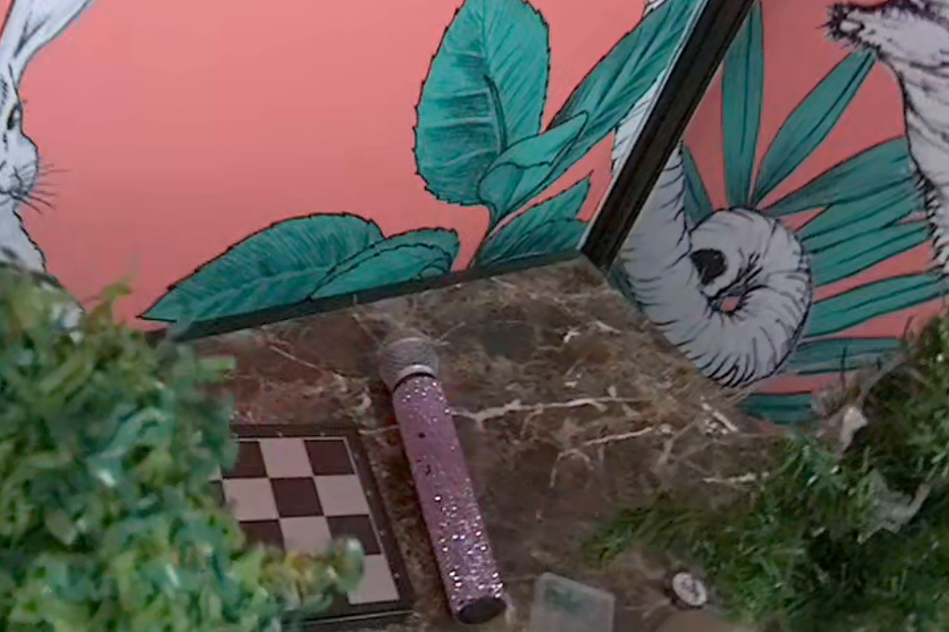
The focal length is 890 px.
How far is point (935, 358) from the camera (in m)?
0.362
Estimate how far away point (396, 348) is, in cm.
70.4
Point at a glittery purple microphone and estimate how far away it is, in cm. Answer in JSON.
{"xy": [471, 578], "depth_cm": 58.5}
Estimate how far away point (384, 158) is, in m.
0.765
